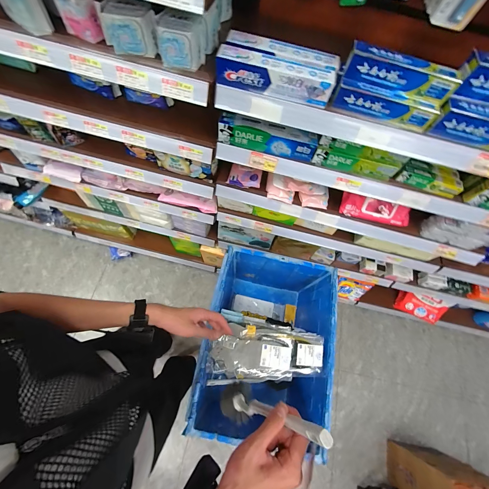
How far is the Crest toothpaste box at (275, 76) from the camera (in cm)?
45.7
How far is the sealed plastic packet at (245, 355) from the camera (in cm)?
75.4
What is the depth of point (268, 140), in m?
0.571
